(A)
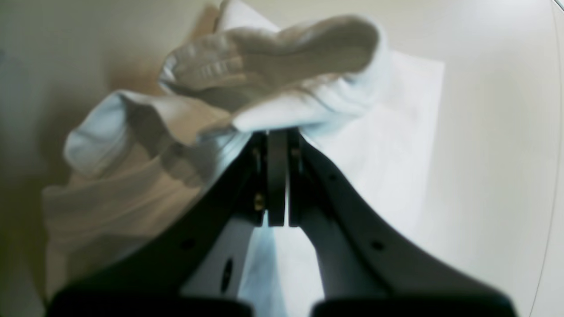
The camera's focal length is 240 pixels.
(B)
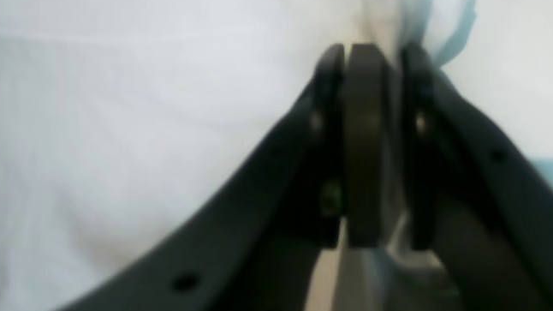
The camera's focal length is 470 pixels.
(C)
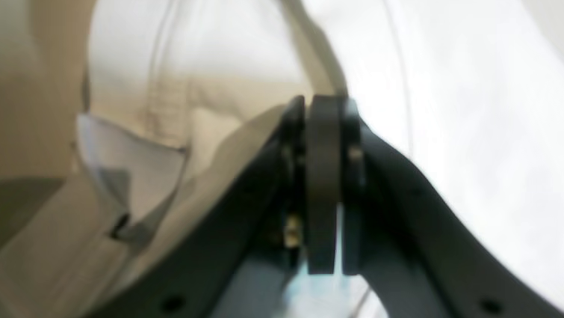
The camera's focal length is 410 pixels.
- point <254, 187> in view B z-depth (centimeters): 7.8
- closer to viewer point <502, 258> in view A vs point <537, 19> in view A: point <502, 258> in view A
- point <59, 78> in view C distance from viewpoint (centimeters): 15.0
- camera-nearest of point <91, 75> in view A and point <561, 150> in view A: point <91, 75> in view A
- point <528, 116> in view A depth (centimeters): 27.8
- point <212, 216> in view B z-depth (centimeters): 7.3
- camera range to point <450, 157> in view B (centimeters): 8.3
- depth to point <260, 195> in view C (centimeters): 8.2
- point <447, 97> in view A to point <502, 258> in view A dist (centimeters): 17.4
